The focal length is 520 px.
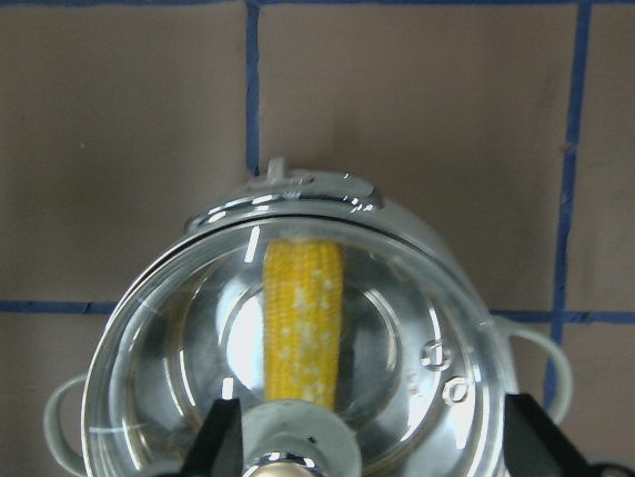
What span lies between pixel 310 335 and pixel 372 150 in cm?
15.3

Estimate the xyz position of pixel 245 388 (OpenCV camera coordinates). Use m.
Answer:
(-0.054, 0.113, 0.395)

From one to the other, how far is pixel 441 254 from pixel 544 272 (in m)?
0.164

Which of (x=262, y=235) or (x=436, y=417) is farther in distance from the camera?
(x=436, y=417)

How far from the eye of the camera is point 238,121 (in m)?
0.398

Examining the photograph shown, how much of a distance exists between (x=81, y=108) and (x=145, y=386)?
22.2 centimetres

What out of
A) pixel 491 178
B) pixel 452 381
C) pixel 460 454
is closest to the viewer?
pixel 460 454

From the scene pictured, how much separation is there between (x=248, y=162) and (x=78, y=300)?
18.3 centimetres

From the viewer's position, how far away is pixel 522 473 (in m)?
0.134

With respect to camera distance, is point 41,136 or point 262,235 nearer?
point 262,235

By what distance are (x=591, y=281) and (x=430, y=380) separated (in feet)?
0.499

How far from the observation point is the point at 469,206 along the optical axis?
396mm

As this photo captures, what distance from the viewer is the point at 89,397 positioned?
29.5 centimetres

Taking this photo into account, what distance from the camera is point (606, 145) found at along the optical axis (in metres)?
0.381

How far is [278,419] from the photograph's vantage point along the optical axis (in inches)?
9.87

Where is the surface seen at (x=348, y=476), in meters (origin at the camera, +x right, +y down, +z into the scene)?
(0.015, 0.117, 0.255)

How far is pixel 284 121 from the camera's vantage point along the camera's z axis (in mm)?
395

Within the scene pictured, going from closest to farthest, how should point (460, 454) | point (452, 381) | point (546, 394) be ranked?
point (460, 454) → point (452, 381) → point (546, 394)

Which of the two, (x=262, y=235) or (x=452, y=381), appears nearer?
(x=262, y=235)

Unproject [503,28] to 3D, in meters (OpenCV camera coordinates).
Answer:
(0.136, -0.154, 0.372)

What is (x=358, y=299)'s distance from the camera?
37.2 cm

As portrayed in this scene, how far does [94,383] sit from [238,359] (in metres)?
0.118

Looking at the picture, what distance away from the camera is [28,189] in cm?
41.9
